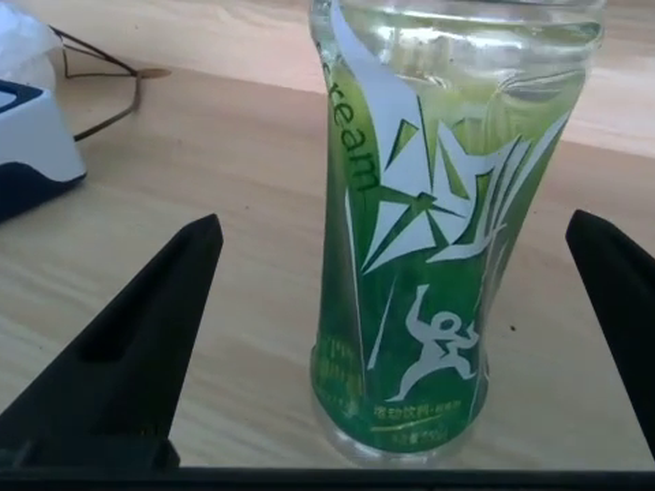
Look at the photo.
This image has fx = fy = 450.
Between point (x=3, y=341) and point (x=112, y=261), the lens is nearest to point (x=3, y=341).
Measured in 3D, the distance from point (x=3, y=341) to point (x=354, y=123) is 0.228 m.
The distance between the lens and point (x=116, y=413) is 0.072 m.
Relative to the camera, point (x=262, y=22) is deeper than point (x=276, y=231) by 0.233 m.
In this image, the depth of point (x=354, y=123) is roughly 0.084 m.
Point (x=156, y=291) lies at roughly 0.093 m from the camera.
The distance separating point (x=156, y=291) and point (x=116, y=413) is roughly 0.027 m.
